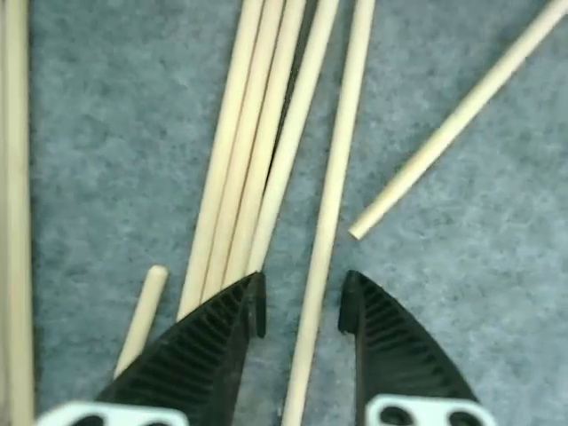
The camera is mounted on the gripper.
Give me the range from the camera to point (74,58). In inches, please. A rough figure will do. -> 4 in
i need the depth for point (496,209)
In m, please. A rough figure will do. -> 0.12 m
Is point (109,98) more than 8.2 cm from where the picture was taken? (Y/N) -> Y
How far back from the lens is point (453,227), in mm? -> 118 mm
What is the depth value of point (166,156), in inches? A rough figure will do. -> 5 in
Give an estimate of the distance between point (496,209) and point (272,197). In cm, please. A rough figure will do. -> 7 cm
